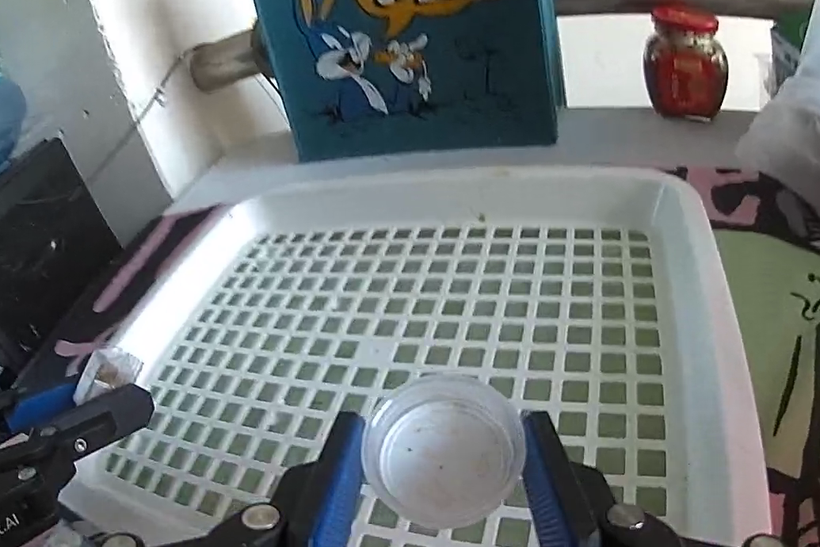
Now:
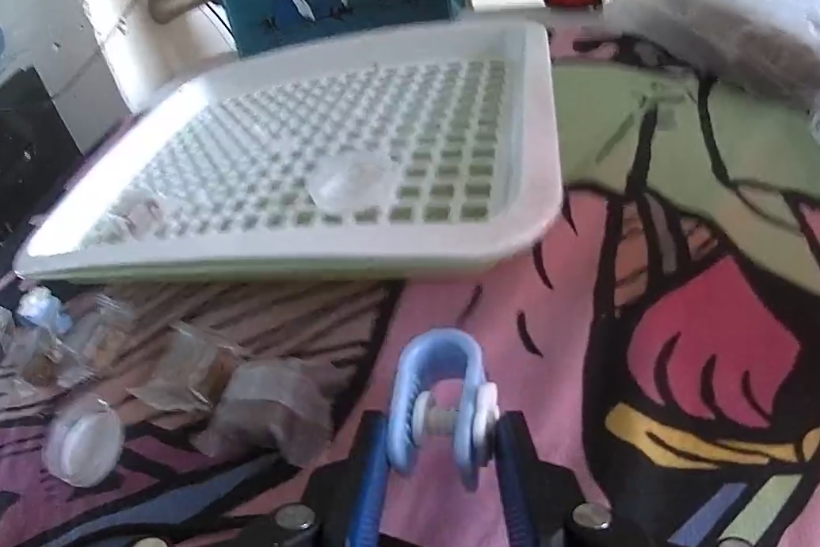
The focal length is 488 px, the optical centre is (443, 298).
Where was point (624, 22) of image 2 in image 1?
[759, 159]
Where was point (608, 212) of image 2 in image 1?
[784, 511]
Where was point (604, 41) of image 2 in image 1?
[742, 190]
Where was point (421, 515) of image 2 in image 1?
out of view
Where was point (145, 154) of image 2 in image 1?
[190, 305]
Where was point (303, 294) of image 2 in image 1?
out of view
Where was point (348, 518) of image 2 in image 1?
on the gripper
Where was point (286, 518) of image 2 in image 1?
on the gripper
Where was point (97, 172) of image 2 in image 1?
[131, 338]
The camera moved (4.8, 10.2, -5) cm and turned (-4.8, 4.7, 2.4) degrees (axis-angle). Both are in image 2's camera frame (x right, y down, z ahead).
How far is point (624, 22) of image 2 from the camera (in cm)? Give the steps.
In image 1: (759, 159)
Lens distortion: too large to triangulate
Depth by eye ≈ 34.7 cm
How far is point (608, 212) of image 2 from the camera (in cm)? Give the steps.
In image 1: (784, 511)
Lens distortion: too large to triangulate
Depth by eye ≈ 20.2 cm
